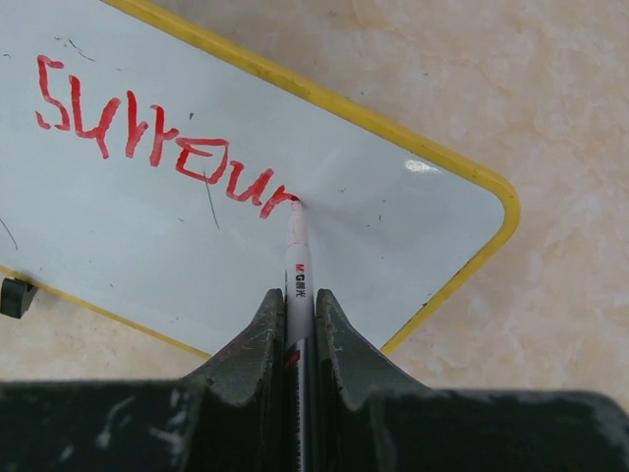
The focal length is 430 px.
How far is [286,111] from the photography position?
158 mm

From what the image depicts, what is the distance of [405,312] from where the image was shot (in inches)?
8.52

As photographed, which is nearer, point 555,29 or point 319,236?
point 319,236

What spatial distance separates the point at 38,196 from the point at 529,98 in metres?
0.359

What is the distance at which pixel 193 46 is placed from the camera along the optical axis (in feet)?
0.493

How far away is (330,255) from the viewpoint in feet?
0.660

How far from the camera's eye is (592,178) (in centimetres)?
35.3

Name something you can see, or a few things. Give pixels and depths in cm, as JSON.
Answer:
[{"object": "white marker", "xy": [297, 266], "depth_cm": 13.6}, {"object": "board", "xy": [144, 237], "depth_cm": 22.5}]

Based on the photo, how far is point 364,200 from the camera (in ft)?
0.577

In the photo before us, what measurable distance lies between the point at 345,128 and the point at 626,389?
36.5 centimetres

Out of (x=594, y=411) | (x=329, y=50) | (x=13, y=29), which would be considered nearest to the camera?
(x=594, y=411)

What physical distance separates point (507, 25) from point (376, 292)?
27.5cm

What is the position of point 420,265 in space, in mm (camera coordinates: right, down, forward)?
(48, 14, 192)

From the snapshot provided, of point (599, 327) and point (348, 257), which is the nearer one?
point (348, 257)

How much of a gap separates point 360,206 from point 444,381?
0.732ft

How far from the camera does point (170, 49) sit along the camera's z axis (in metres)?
0.153

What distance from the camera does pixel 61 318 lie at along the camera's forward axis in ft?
1.022

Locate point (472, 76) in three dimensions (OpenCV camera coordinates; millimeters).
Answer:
(128, -130, 344)
